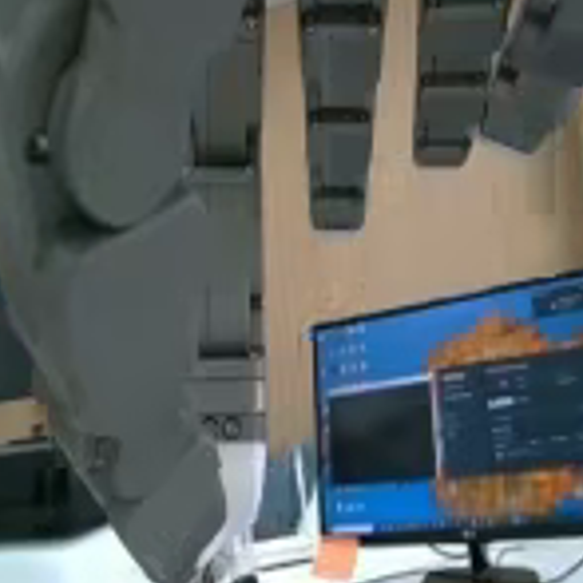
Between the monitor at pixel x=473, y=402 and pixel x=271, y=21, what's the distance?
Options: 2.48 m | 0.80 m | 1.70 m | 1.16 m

2.48 m

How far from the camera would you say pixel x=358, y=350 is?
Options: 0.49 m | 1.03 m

1.03 m

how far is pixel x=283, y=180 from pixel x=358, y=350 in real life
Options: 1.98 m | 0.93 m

1.98 m

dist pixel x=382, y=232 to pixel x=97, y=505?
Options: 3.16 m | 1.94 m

1.94 m

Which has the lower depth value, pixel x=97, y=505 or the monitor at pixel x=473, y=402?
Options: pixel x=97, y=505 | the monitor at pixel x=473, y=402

the monitor at pixel x=473, y=402

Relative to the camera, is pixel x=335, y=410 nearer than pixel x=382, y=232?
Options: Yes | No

Yes

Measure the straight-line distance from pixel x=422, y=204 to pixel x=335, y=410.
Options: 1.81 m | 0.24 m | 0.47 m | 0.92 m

1.81 m

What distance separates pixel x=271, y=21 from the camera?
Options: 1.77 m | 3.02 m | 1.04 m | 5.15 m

3.02 m

